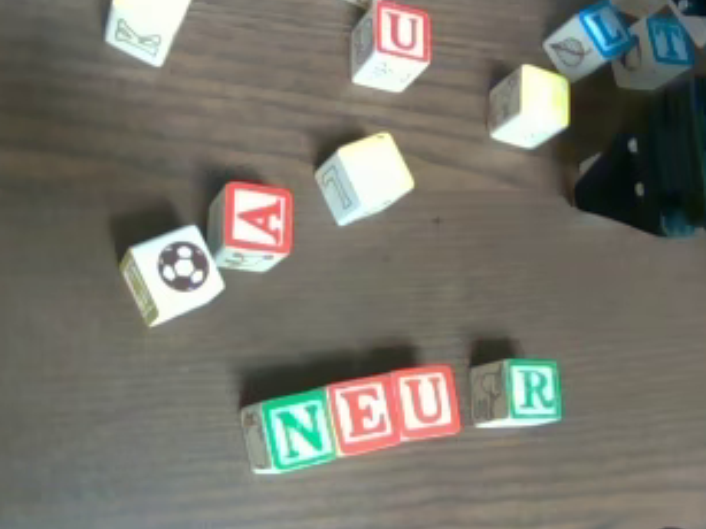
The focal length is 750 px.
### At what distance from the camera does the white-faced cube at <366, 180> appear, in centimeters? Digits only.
34.0

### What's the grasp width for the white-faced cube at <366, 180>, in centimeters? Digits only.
4.0

